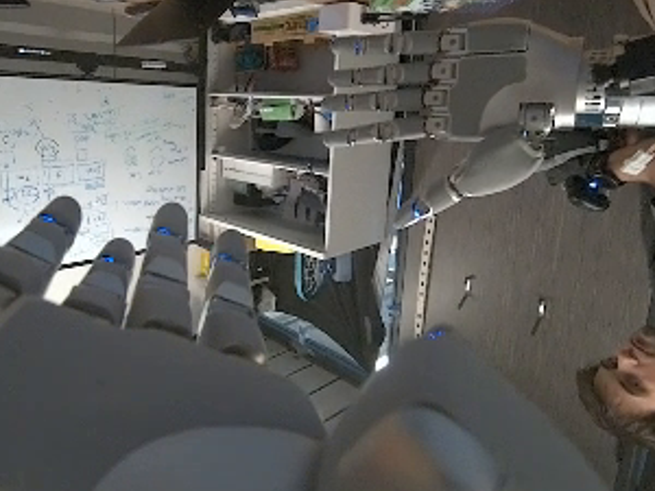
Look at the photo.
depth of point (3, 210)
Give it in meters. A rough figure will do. 1.73 meters
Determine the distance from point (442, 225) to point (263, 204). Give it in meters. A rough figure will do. 0.89 meters
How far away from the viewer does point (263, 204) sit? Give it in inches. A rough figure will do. 99 inches
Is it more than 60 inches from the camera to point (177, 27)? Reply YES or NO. NO
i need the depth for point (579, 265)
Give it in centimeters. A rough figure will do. 195 centimeters
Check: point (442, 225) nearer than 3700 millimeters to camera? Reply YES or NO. YES
